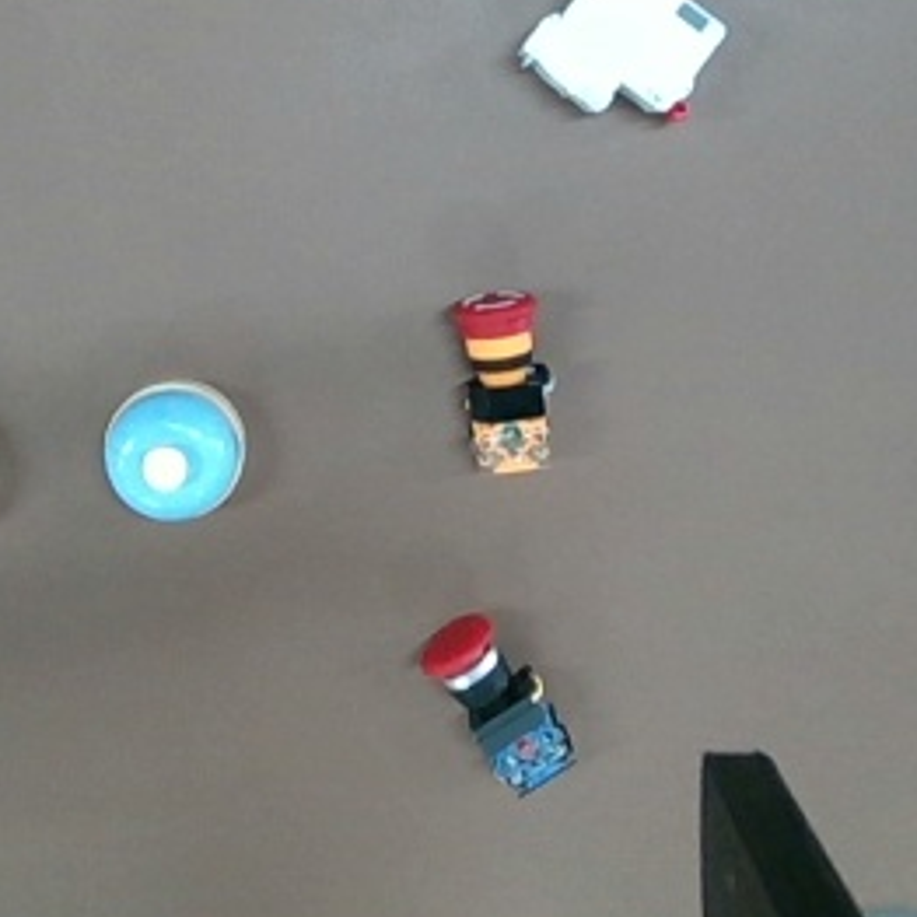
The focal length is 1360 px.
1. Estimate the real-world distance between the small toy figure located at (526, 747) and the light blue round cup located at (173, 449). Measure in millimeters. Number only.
211
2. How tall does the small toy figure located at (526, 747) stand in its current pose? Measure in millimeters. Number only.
29
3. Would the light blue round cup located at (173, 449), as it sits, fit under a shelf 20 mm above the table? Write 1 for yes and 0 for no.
0
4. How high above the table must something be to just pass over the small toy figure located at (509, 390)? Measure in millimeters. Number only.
30
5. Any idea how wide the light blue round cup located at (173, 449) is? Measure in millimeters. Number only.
60
